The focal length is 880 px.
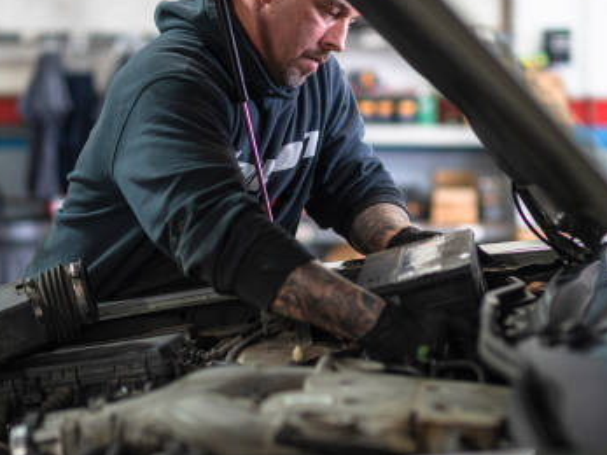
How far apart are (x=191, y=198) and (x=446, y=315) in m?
0.49

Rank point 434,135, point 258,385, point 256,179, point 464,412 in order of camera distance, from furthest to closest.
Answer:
point 434,135
point 256,179
point 258,385
point 464,412

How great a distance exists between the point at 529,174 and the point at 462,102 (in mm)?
158

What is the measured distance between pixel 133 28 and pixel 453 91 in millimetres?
5963

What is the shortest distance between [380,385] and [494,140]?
0.56 meters

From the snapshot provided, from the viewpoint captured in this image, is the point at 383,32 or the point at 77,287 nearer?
the point at 383,32

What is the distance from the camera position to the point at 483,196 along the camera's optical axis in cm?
636

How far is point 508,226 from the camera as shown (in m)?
6.18

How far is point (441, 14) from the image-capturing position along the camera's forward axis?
965 mm

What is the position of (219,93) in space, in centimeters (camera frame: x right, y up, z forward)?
(-17, 28, 185)

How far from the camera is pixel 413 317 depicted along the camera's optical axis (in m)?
1.43

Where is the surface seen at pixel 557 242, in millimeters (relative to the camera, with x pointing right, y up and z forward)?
(504, -30, 1725)

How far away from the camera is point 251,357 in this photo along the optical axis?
157cm

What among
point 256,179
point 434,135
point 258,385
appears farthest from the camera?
point 434,135

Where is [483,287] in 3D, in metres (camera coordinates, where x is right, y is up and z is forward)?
(0.31, -0.10, 1.51)

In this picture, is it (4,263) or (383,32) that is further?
(4,263)

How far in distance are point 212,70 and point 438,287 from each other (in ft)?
2.46

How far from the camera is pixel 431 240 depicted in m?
1.72

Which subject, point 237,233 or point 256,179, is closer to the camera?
point 237,233

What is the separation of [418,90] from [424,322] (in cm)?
526

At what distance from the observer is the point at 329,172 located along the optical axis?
2.43 m

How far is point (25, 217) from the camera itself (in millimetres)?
6637

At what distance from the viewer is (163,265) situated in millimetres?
2030
